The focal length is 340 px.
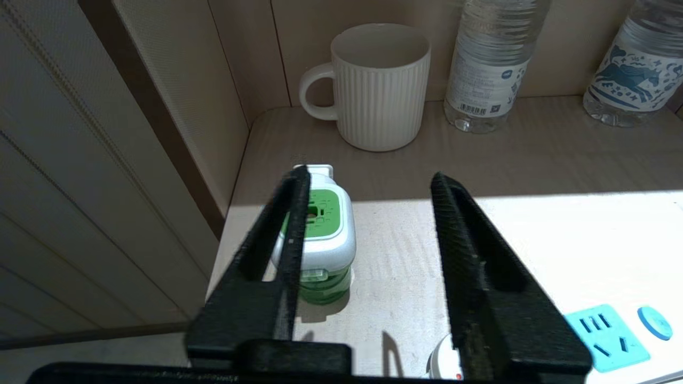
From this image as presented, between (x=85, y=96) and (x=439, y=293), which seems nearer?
(x=439, y=293)

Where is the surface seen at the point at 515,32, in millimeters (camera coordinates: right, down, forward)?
(139, -129, 276)

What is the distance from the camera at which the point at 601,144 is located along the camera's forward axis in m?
0.332

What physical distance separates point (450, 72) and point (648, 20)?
0.161m

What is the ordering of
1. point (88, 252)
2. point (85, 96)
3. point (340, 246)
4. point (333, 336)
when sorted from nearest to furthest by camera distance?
1. point (340, 246)
2. point (333, 336)
3. point (85, 96)
4. point (88, 252)

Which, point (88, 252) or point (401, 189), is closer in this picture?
point (401, 189)

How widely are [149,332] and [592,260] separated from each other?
3.441 ft

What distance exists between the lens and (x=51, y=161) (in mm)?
489

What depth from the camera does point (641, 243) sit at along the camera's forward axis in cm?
25.4

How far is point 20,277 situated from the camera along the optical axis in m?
0.707

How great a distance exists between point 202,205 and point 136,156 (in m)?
0.288

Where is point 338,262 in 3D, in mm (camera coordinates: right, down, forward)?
(-3, 38, 187)

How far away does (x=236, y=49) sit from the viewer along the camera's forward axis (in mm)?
335

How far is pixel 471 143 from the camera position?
349 mm

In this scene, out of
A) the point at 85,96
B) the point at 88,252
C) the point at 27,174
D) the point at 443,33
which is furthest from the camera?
the point at 88,252

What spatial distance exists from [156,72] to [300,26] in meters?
0.180

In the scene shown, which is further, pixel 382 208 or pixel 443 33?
pixel 443 33

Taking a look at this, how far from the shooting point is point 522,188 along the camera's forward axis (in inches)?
11.86

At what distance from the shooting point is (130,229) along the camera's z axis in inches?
24.26

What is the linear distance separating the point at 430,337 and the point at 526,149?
0.218 metres

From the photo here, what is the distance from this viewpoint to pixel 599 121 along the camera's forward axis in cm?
35.4

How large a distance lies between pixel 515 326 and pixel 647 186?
322 millimetres

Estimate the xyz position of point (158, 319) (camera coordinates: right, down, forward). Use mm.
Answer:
(-485, 334, 895)
